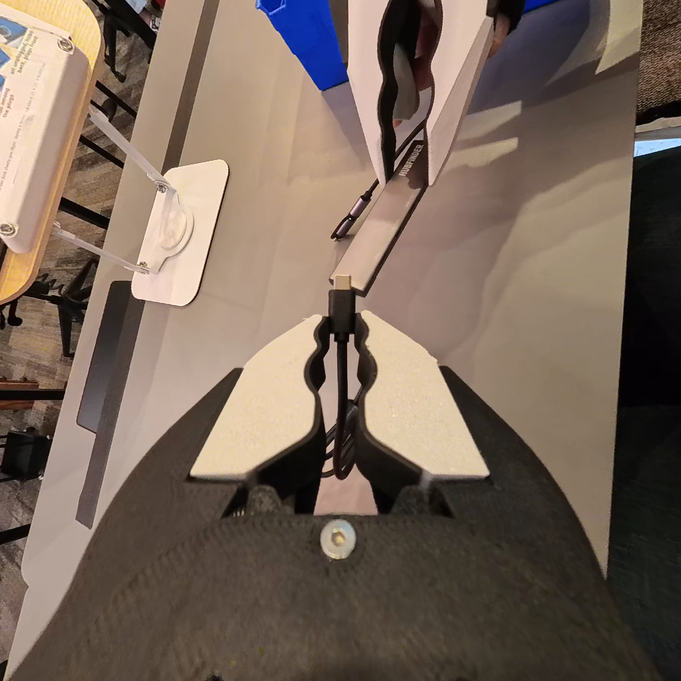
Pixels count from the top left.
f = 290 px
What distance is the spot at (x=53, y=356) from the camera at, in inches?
It's about 80.7 in away.
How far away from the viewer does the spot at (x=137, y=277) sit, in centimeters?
Maybe 47.2 cm.
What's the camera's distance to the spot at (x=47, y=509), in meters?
It's 0.487 m away.
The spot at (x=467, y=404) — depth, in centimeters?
I'd estimate 8.0 cm.
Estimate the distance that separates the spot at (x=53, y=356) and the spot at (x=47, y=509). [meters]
They're about 2.213 m apart.
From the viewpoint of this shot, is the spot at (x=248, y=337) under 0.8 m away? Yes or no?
yes
